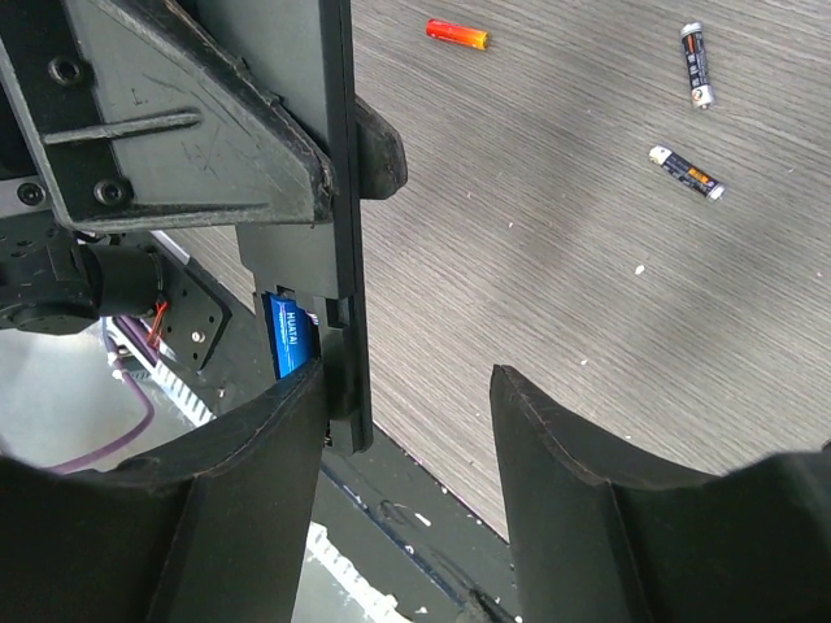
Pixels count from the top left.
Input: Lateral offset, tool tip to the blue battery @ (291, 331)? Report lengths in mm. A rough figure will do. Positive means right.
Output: -31
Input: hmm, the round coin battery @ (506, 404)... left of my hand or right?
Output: not in the image
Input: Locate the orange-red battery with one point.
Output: (456, 34)
